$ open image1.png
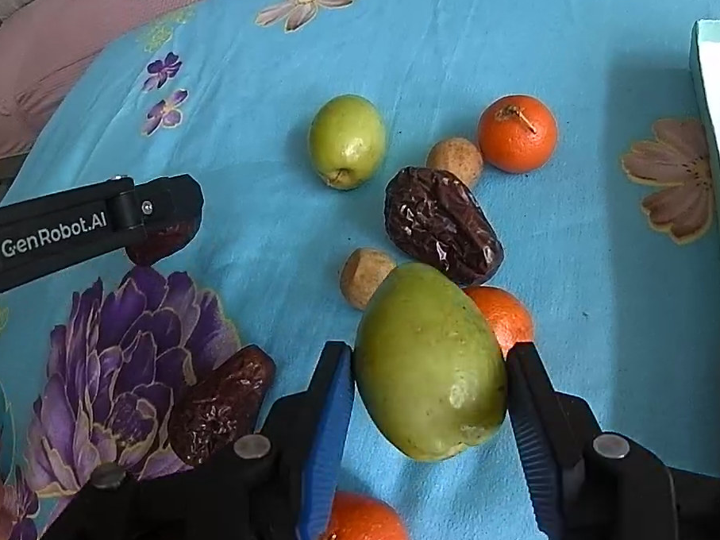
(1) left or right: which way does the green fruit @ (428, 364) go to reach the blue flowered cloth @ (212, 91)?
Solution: left
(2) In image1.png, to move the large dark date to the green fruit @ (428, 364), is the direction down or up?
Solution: down
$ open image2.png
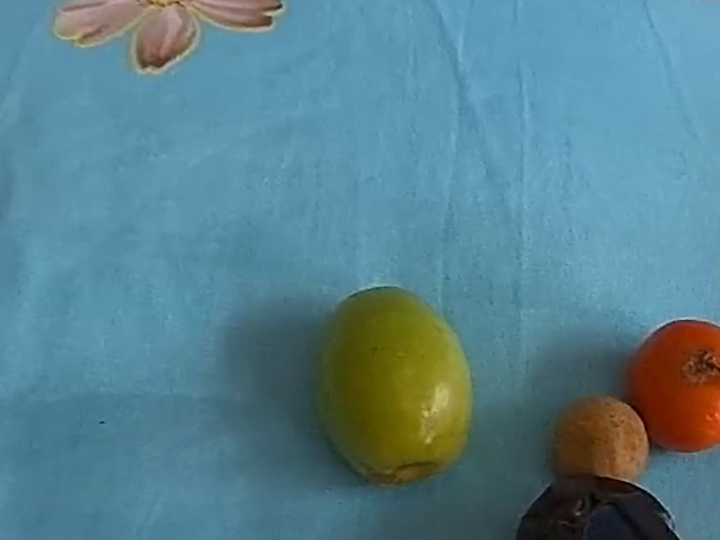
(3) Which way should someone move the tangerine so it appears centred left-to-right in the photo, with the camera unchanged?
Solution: left
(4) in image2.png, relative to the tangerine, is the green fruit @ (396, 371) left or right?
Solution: left
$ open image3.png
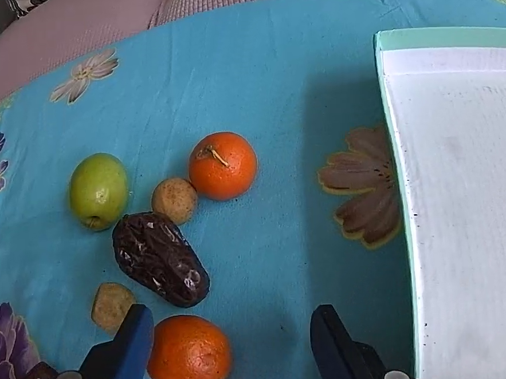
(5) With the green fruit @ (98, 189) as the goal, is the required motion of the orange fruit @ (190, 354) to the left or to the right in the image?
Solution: left
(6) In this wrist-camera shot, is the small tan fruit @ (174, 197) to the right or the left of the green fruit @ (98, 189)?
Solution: right
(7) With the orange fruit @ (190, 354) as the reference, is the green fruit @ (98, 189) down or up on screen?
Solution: up
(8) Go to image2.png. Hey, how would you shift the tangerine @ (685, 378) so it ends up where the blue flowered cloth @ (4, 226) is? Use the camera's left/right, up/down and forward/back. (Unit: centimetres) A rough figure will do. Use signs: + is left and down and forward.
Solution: [19, -4, 6]
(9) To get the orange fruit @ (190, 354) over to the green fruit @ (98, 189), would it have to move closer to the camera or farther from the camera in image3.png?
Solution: farther
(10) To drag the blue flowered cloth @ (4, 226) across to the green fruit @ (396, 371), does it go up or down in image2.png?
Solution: down
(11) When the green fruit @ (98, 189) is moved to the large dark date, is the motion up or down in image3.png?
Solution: down
